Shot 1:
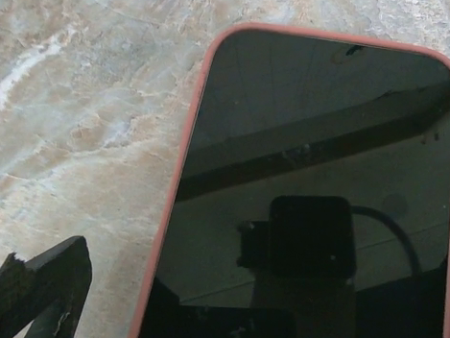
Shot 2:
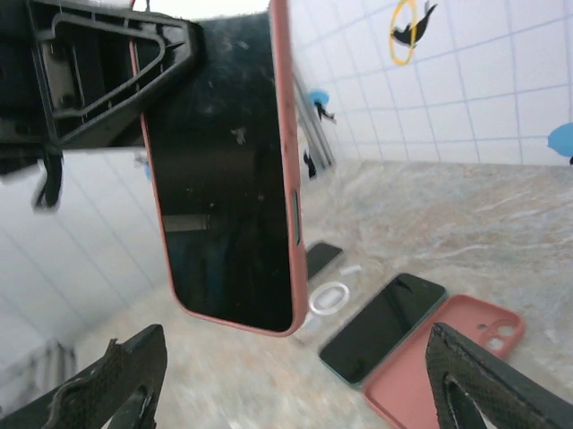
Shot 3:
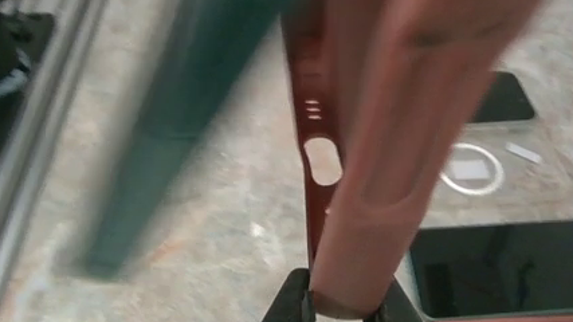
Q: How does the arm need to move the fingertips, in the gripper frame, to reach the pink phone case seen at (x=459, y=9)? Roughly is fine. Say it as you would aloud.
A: Right ten millimetres, up fifty-nine millimetres and back twenty-three millimetres
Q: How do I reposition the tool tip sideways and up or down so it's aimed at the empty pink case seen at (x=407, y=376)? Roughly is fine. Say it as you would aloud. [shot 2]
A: Right one hundred three millimetres and down one hundred ninety-six millimetres
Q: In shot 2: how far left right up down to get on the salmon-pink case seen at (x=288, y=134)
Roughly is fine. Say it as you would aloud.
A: Left four millimetres and up forty-four millimetres
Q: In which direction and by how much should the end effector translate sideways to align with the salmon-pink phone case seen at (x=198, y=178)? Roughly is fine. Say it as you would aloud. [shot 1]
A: Left twenty millimetres
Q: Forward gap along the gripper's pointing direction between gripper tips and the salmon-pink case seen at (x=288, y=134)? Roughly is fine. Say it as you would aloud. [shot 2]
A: Fifty-six millimetres
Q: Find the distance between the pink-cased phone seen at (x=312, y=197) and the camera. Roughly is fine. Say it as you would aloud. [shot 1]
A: Ninety-seven millimetres
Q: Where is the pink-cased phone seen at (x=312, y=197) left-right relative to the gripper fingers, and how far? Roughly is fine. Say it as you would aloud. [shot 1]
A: Right eleven millimetres
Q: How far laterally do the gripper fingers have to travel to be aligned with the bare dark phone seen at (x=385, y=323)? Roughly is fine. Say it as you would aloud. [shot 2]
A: Right ninety-seven millimetres
